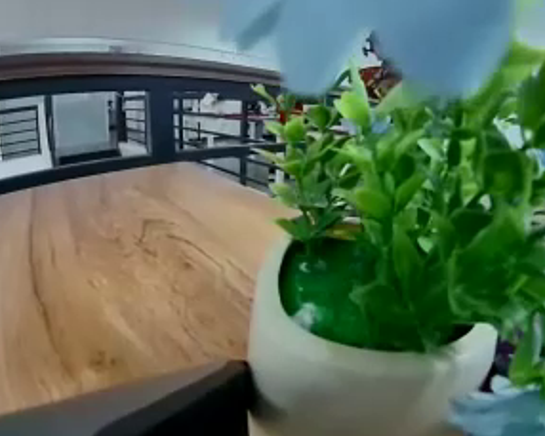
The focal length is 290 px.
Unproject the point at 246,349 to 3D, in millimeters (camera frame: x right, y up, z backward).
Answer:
(-18, -78, -168)

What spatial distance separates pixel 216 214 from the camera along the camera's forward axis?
1.203 feet

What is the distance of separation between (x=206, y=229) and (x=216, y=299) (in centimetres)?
12.4

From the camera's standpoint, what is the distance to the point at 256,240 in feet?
0.986

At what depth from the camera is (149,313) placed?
0.650 feet

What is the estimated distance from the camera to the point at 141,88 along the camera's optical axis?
0.624m

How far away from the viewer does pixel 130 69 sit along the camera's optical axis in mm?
581

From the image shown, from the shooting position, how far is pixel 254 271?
0.248m

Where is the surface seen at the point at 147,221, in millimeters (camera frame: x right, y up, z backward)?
(-145, -4, -341)

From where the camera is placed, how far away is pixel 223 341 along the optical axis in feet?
0.573

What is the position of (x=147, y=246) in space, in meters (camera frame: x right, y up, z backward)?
(-0.122, -0.027, -0.285)

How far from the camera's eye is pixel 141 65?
0.594 meters

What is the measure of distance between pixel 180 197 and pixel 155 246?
0.151 meters

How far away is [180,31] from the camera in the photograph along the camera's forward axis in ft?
16.867
